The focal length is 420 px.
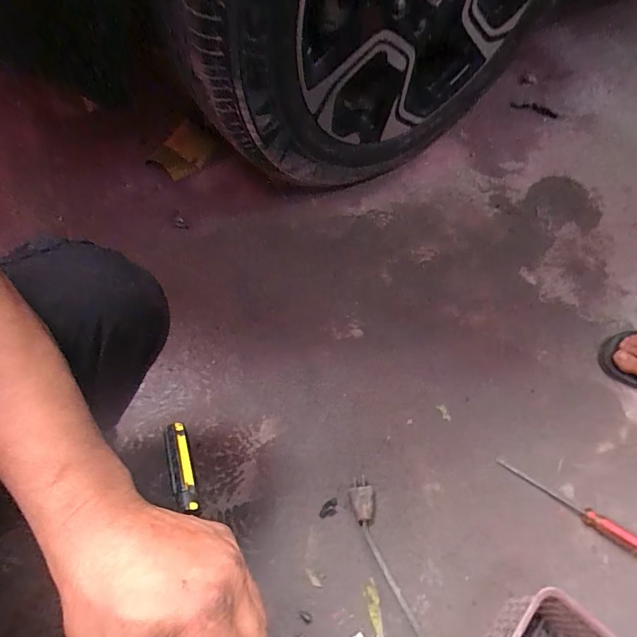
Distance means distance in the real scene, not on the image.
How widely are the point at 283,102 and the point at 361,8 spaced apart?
220 millimetres

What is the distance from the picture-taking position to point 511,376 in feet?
2.357

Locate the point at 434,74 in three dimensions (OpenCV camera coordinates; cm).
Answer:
(23.2, -48.5, 84.6)

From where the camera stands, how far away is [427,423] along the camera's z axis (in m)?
0.680

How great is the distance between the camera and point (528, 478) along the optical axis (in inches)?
25.34

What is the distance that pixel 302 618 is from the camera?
21.58 inches

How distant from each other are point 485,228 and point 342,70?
428mm

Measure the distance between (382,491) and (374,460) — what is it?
0.045m

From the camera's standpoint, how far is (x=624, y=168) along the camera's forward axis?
949 millimetres

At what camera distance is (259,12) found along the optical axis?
43.9 cm

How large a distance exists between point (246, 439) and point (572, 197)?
0.836 metres

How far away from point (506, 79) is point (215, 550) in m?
1.101

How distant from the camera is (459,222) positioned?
0.873 meters

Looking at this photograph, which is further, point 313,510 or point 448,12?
point 448,12

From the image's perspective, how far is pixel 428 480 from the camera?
0.638 metres

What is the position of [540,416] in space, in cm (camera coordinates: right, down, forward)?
(36.2, 15.9, 69.3)

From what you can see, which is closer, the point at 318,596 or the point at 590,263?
the point at 318,596

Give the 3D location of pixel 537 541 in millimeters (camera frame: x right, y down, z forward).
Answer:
(313, 318, 606)

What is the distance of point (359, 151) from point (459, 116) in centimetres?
32.7

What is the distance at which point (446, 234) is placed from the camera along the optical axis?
0.863m

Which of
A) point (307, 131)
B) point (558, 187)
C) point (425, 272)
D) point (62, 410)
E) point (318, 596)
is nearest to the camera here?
point (62, 410)

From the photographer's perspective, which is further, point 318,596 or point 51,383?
point 318,596

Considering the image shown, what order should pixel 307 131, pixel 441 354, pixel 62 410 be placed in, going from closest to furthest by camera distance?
pixel 62 410, pixel 307 131, pixel 441 354
